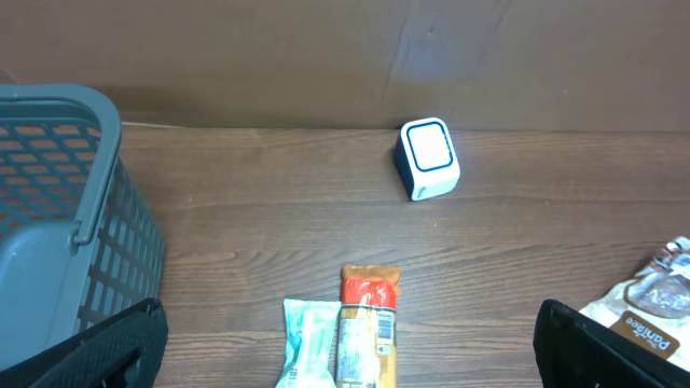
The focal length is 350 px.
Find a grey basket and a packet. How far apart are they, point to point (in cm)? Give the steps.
Grey basket: pixel (82, 247), depth ≈ 29.8 cm
Packet: pixel (368, 341), depth ≈ 50.1 cm
Offset in the image plane ≈ 30.5 cm
Depth offset = 50.1 - 29.8 = 20.3 cm
Total distance = √(offset in the image plane² + depth offset²) = √(30.5² + 20.3²) = 36.6 cm
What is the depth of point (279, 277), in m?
0.558
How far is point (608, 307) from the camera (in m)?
0.564
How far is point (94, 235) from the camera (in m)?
0.302
